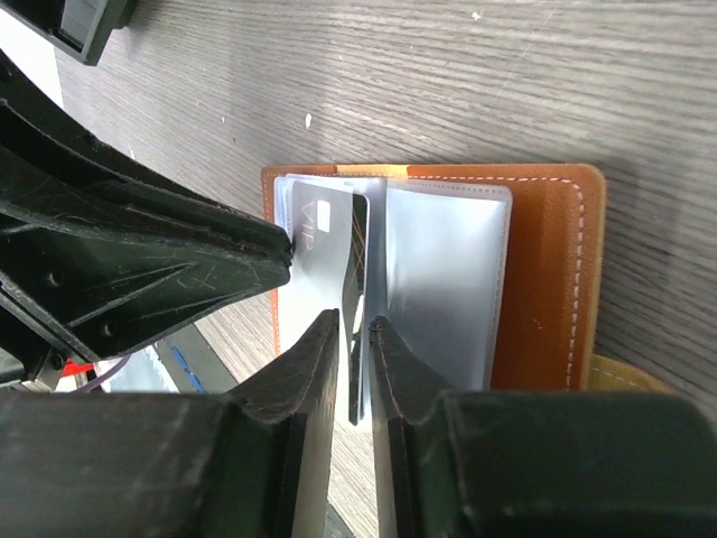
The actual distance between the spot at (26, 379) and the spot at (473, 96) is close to 171mm.
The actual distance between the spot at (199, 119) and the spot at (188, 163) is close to 38mm.
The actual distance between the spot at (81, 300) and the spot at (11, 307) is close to 20mm.
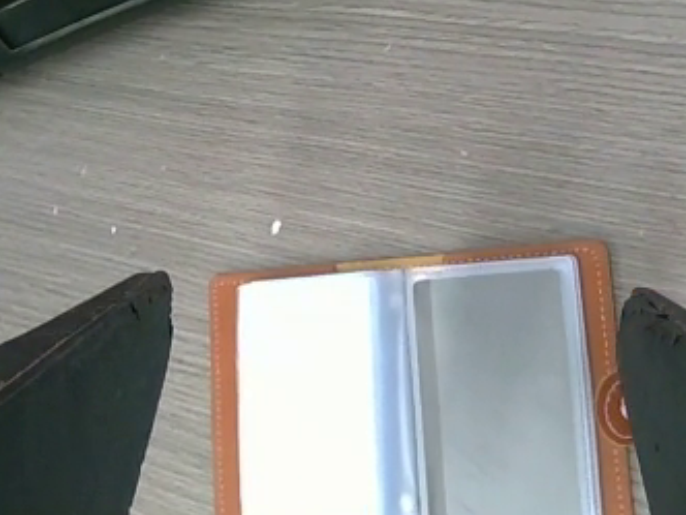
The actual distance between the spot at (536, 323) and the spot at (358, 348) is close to 66mm.
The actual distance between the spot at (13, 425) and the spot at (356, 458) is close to 213mm.
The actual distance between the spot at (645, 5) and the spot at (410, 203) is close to 110mm.
